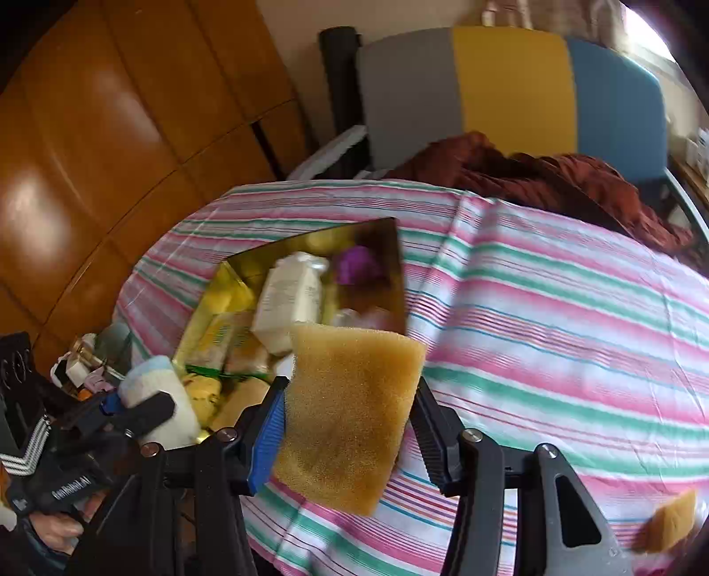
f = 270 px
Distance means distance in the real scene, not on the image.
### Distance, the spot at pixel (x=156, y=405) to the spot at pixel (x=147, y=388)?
around 3.0 cm

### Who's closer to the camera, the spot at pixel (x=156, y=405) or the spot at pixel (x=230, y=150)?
the spot at pixel (x=156, y=405)

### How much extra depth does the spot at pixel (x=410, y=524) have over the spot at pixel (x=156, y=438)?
around 3.0 cm

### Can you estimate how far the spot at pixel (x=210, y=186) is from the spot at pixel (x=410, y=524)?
around 117.8 cm

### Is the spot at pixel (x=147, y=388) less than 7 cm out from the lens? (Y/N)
N

